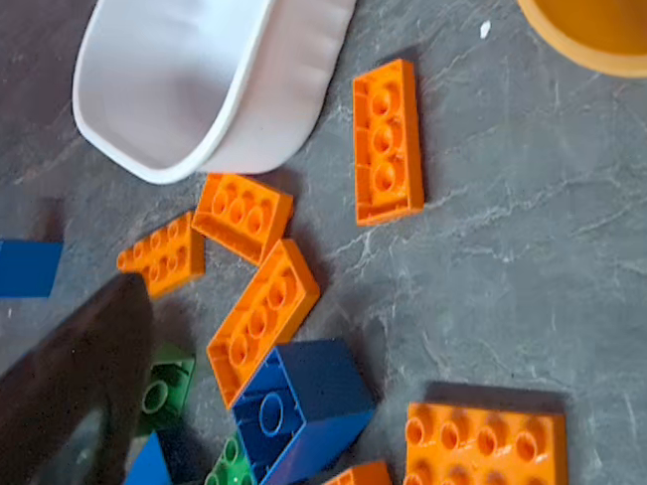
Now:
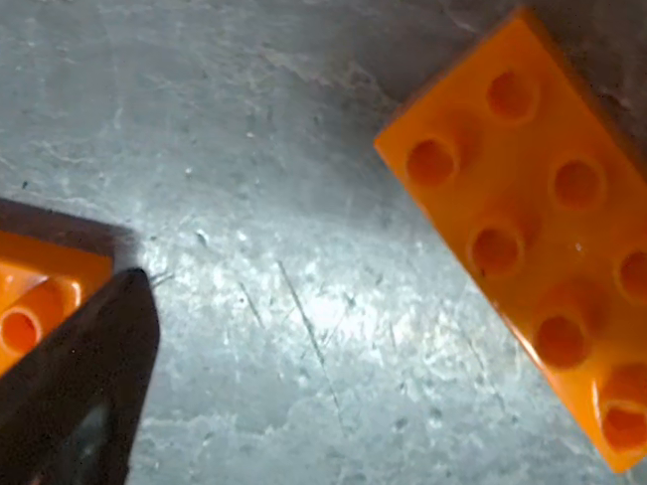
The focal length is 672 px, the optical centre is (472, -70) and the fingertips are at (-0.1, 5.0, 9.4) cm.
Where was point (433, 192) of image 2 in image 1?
out of view
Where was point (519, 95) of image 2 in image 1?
out of view
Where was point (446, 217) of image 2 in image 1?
out of view
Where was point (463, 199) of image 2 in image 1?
out of view
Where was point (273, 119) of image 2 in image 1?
[632, 302]
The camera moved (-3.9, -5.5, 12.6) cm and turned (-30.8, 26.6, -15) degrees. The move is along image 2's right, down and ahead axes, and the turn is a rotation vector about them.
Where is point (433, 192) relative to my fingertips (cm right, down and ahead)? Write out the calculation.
In image 1: out of view, so can't triangulate
Estimated depth: about 10.7 cm
Right of the camera: about -0.6 cm
Down from the camera: about 3.9 cm
Offset = (right, down, depth) - fingertips = (-0.6, 3.9, 10.7) - (-0.1, 5.0, 9.4) = (-0.5, -1.1, 1.3) cm
Would the fingertips close on that exact spot? no
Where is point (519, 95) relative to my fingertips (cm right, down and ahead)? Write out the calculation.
In image 1: out of view, so can't triangulate
Estimated depth: about 10.7 cm
Right of the camera = (x - centre x) * depth / focal length = (519 - 472) * 10.7 / 672 = 0.7 cm
Down from the camera = (y - centre y) * depth / focal length = (95 - (-70)) * 10.7 / 672 = 2.6 cm
Offset = (right, down, depth) - fingertips = (0.7, 2.6, 10.7) - (-0.1, 5.0, 9.4) = (0.8, -2.4, 1.3) cm
Would the fingertips close on that exact spot? no
